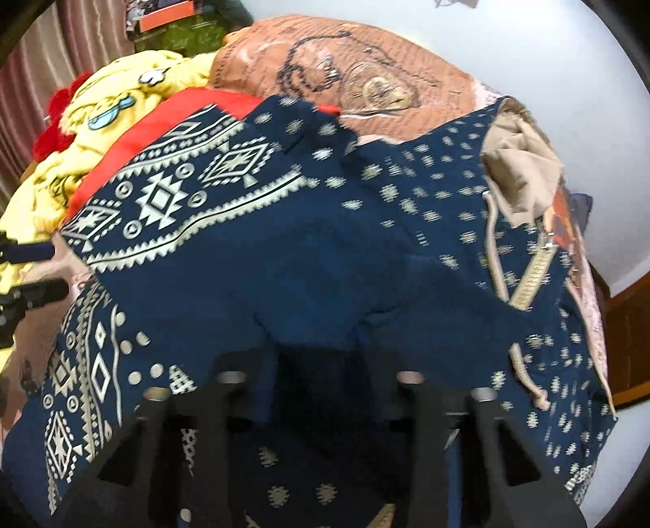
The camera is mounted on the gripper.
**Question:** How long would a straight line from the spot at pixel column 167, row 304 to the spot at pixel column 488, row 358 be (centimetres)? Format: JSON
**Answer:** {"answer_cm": 16.6}

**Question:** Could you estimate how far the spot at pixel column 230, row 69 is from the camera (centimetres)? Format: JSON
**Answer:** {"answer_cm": 26.9}

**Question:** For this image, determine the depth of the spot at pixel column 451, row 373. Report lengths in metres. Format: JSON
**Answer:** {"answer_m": 0.100}

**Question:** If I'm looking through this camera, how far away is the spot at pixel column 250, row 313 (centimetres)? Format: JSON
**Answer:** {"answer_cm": 10.8}

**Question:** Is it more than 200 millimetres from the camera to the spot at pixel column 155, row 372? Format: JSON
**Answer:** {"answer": false}

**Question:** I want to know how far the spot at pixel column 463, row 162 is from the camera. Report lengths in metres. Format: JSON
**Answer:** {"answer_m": 0.190}

